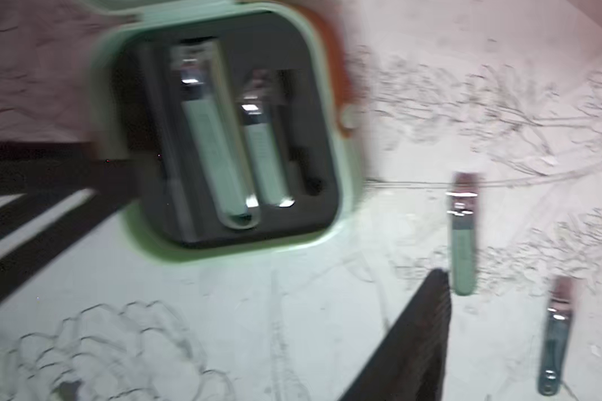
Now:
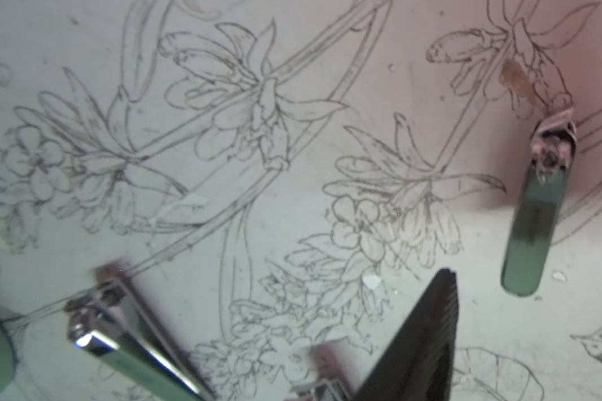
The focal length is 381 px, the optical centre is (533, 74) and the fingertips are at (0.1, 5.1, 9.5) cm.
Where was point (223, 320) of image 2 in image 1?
[516, 237]
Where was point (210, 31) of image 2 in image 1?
out of view
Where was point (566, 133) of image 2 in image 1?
out of view
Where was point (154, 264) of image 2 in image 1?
[498, 185]
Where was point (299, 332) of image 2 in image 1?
[558, 264]
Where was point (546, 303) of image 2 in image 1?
out of view
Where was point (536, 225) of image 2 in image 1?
out of view
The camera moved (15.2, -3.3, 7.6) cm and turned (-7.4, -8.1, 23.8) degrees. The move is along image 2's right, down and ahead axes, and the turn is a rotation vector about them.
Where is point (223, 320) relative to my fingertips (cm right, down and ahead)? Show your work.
In image 1: (516, 237)
Lens distortion: small
Without the rotation = (516, 237) rotated by (7.4, 8.1, -23.8) degrees = (624, 167)
Shift in x = 624 - 223 = 401 px
Pixels from centre = 624 - 533 = 91 px
Depth = (focal length * move right - pixels from centre * move ahead) / shift = (381 * 15.2 - 91 * 7.6) / 401 = (5791.2 - 691.6) / 401 = 5099.6 / 401 = 12.7 cm
Right of the camera ~ -10.4 cm
Down from the camera ~ 7.7 cm
From the fingertips = (right, down, depth) - fingertips = (-10.4, 7.7, 12.7) - (0.1, 5.1, 9.5) = (-10.5, 2.6, 3.2) cm
Would the fingertips close on that exact spot? no
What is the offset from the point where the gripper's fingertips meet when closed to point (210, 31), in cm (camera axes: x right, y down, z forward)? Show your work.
In image 1: out of view, so can't triangulate
Estimated depth ~ 10.5 cm
Right of the camera = (x - centre x) * depth / focal length = (210 - 533) * 10.5 / 381 = -8.9 cm
Down from the camera = (y - centre y) * depth / focal length = (31 - 74) * 10.5 / 381 = -1.2 cm
From the fingertips = (right, down, depth) - fingertips = (-8.9, -1.2, 10.5) - (0.1, 5.1, 9.5) = (-9.0, -6.3, 1.0) cm
Would the fingertips close on that exact spot? no
